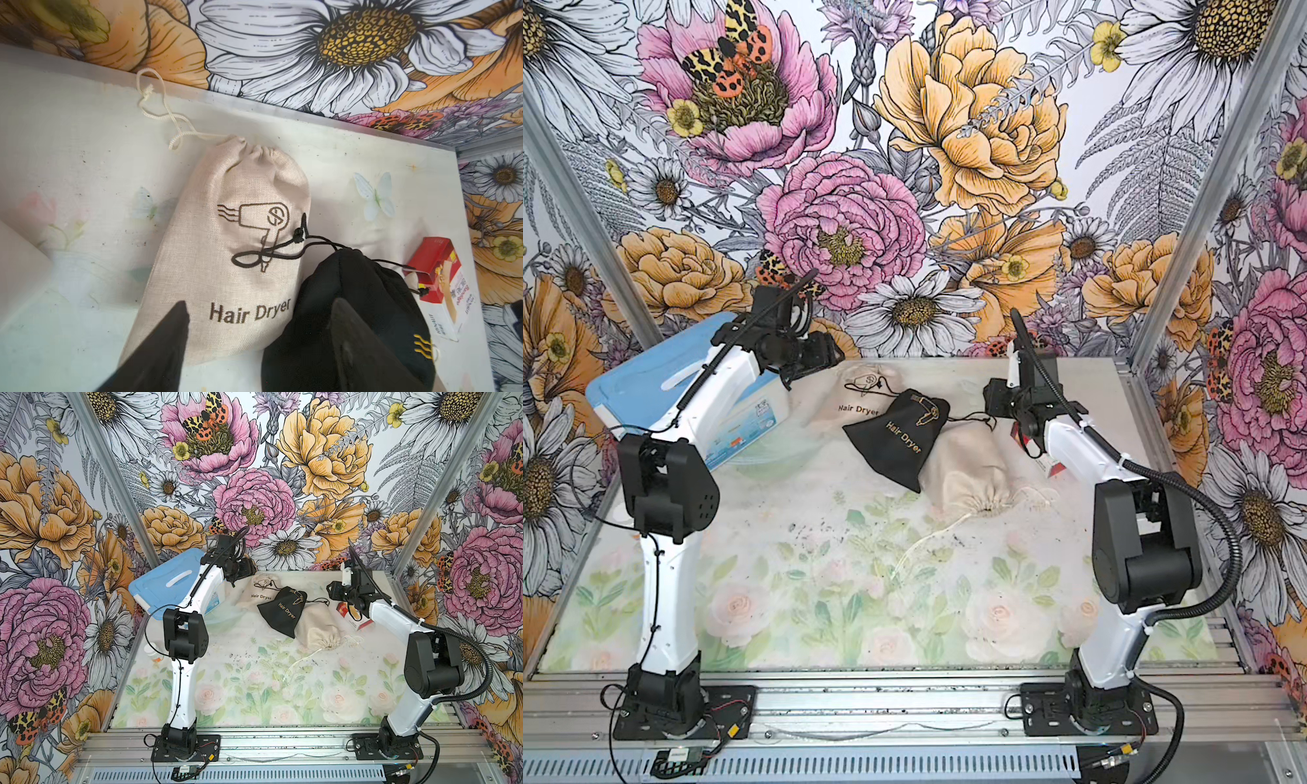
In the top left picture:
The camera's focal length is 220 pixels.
Quick sanity check: is the beige pouch near (237, 237) closer than 0.06 m to the end effector tips? no
